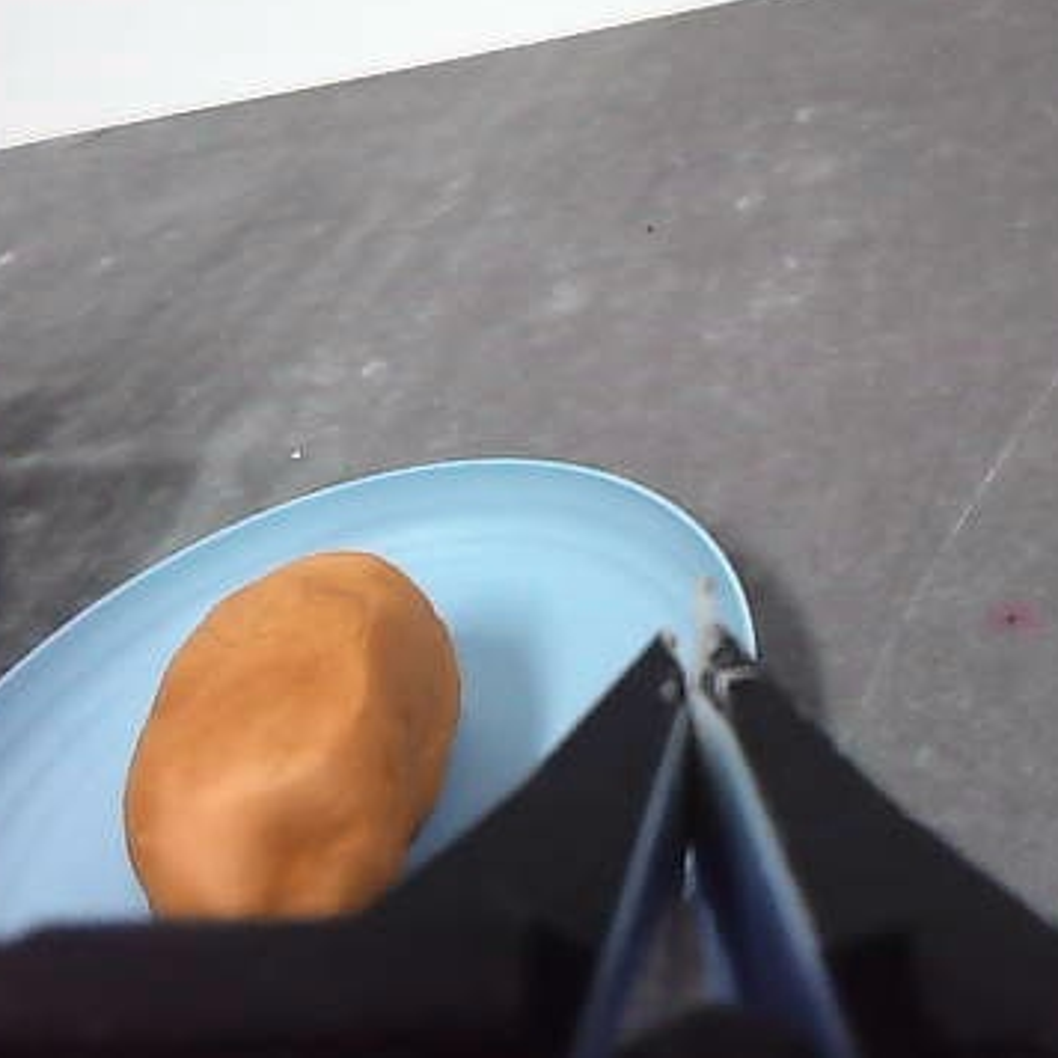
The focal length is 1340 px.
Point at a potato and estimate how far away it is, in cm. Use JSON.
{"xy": [292, 732], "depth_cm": 24.9}
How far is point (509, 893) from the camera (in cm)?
8.1
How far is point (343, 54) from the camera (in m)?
0.824
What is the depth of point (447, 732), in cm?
29.0
